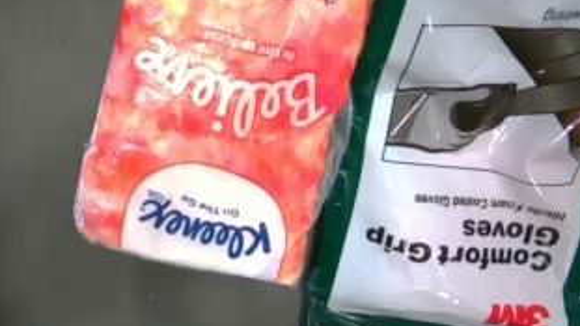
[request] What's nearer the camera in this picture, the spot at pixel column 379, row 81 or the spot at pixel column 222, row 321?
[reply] spot at pixel column 379, row 81
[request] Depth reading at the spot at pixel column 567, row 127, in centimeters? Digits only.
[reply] 15.1
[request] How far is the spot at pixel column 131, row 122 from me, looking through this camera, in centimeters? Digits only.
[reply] 12.6
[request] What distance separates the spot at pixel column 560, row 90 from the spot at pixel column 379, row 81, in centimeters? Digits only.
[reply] 3.9
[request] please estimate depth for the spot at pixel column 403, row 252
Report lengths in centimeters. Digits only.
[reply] 16.0
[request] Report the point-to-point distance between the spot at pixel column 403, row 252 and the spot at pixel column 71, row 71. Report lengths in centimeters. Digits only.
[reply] 9.6
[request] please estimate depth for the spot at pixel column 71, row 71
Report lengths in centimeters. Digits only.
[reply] 14.7
